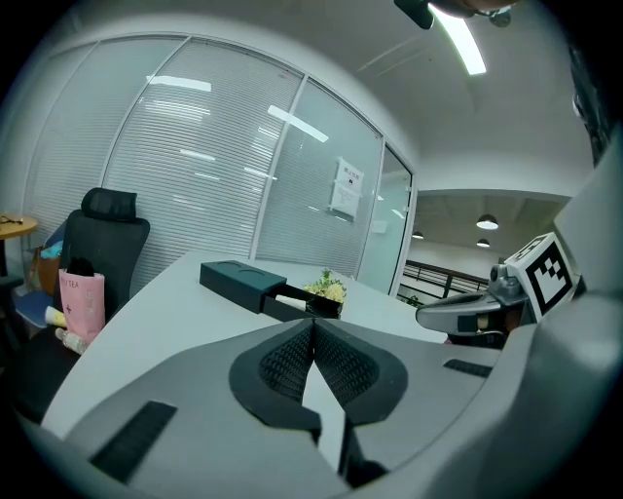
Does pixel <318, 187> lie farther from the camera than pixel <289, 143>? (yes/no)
Yes.
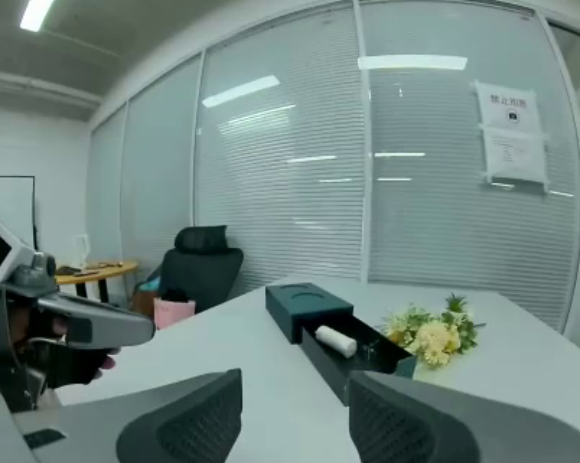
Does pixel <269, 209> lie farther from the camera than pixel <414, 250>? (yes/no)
Yes.
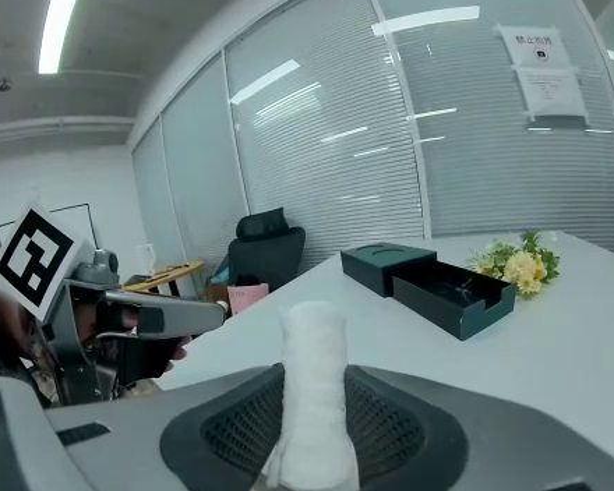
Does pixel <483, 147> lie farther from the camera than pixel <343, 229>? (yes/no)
No.
